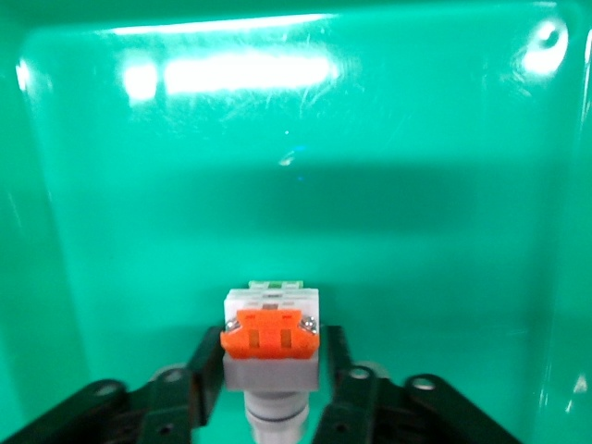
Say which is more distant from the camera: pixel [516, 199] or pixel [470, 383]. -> pixel [470, 383]
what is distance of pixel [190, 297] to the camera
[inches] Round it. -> around 6 in
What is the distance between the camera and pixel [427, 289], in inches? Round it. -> around 6 in
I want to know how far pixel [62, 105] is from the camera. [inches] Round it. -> around 6 in
